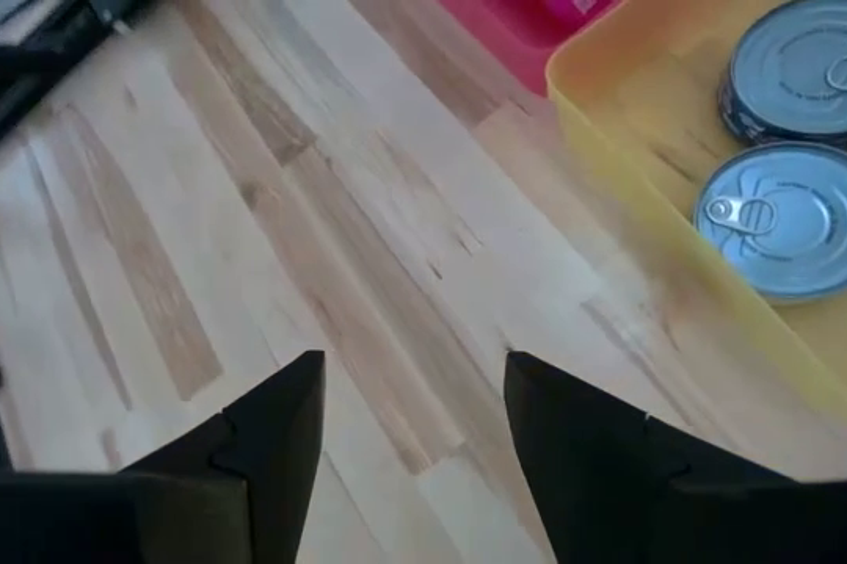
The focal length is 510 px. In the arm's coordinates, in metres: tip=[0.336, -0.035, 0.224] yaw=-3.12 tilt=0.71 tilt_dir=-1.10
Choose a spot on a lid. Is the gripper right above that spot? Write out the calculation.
Lid: pixel (783, 202)
Spot straight below the gripper: (517, 408)
Gap right in the image: about 0.150 m
Gap up in the image: about 0.106 m
Image right, in the arm's axes = (cos(yaw), sin(yaw)) = (cos(-3.12), sin(-3.12)) = (-1.000, -0.022)
Image up, in the arm's axes = (-sin(yaw), cos(yaw)) = (0.022, -1.000)
Move = gap right * image right + gap up * image up = 0.150 * (-1.000, -0.022) + 0.106 * (0.022, -1.000) = (-0.148, -0.109) m
Goal = tip + move = (0.336, -0.035) + (-0.148, -0.109) = (0.188, -0.144) m
Length of the move = sqrt((-0.148)^2 + (-0.109)^2) = 0.184 m
Lined up (within 0.02 m)? 0.184 >= 0.02, so no
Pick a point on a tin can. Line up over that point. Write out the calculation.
Tin can: pixel (794, 88)
Spot straight below the gripper: (517, 408)
Gap right in the image: about 0.166 m
Gap up in the image: about 0.171 m
Image right, in the arm's axes = (cos(yaw), sin(yaw)) = (cos(-3.12), sin(-3.12)) = (-1.000, -0.022)
Image up, in the arm's axes = (-sin(yaw), cos(yaw)) = (0.022, -1.000)
Move = gap right * image right + gap up * image up = 0.166 * (-1.000, -0.022) + 0.171 * (0.022, -1.000) = (-0.162, -0.175) m
Goal = tip + move = (0.336, -0.035) + (-0.162, -0.175) = (0.174, -0.210) m
Length of the move = sqrt((-0.162)^2 + (-0.175)^2) = 0.238 m
Lined up before moving (within 0.02 m)? 0.238 >= 0.02, so no
